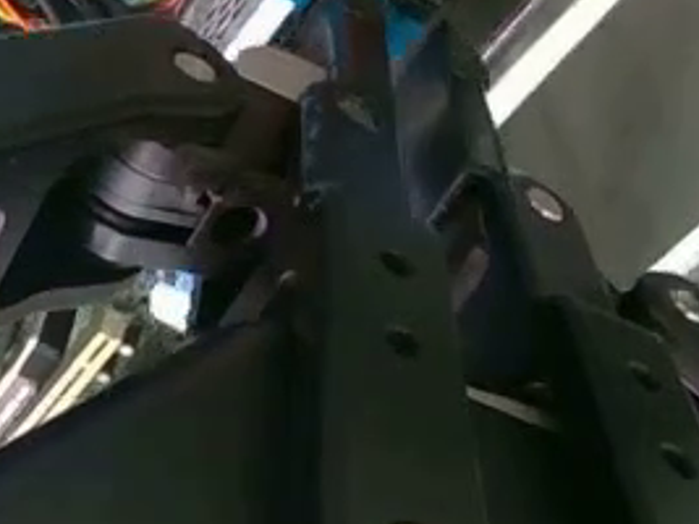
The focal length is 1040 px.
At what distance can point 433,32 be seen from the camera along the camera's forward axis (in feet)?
0.50

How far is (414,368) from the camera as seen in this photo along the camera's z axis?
8.2 cm

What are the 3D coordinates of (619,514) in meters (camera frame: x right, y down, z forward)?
(0.020, 0.019, 0.081)

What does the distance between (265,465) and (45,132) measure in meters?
0.04

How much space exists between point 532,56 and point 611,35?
11.3 cm

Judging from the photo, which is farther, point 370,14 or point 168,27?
point 370,14

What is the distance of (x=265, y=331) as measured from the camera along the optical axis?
0.09 meters

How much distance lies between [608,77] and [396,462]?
20.9 cm

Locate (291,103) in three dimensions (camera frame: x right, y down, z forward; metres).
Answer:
(-0.007, -0.018, 0.116)

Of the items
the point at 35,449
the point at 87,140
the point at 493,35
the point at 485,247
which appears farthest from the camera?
the point at 493,35

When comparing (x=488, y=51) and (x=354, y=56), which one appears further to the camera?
(x=488, y=51)

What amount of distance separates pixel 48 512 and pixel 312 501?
16 mm

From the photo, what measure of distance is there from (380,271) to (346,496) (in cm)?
2.6

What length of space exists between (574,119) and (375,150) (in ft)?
0.56

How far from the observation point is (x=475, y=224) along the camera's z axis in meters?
0.12

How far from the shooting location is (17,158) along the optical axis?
0.284 feet

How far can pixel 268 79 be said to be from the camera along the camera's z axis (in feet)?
0.39

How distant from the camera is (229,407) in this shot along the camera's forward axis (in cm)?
7.9

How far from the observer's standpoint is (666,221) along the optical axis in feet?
0.68

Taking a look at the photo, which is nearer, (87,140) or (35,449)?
(35,449)

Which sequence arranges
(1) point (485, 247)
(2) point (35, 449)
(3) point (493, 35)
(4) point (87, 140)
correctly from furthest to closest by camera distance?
(3) point (493, 35)
(1) point (485, 247)
(4) point (87, 140)
(2) point (35, 449)

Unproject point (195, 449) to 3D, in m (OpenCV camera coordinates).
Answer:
(-0.011, 0.013, 0.075)

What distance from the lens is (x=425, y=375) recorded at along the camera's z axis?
81 millimetres
